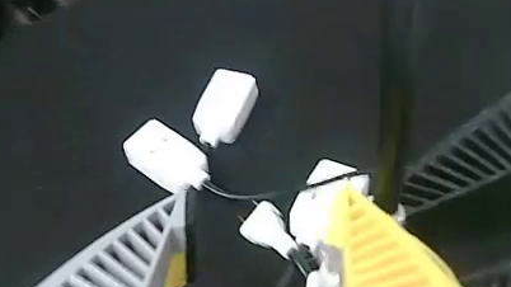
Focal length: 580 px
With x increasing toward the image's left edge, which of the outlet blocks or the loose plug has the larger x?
the outlet blocks
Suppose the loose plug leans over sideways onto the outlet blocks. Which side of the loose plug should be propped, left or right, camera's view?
left
